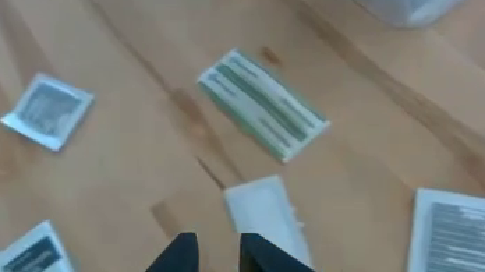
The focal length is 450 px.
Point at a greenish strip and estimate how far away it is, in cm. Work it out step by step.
Position in the image: (262, 101)
Edge pixels: (242, 125), (279, 82)
Size in the image = √((279 − 242)² + (125 − 82)²) = 57 px
Physical size ≈ 3.8 cm
Distance = focal length × physical size / size in the image = 450 × 3.8 / 57 = 30.0 cm
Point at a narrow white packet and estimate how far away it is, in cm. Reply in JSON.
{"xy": [269, 216], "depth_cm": 27.0}
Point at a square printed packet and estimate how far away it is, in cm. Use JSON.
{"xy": [466, 246], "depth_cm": 23.9}
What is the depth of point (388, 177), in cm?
26.4
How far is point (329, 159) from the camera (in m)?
0.28
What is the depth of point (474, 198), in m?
0.25
